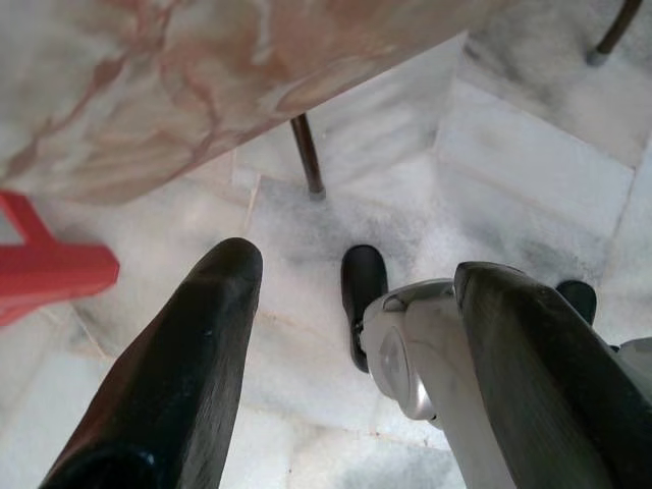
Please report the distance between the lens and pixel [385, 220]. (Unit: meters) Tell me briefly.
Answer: The camera is separated from pixel [385, 220] by 0.637 meters.
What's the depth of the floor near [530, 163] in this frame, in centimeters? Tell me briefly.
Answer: The floor near [530, 163] has a depth from the camera of 63.2 centimeters.
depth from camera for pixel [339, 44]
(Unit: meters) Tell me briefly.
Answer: Pixel [339, 44] is at a depth of 0.262 meters.
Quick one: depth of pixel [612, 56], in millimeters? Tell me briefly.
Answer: Relative to the camera, pixel [612, 56] sits at a depth of 626 millimeters.
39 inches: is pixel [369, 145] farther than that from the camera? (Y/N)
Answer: N
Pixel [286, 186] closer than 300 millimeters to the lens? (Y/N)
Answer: N
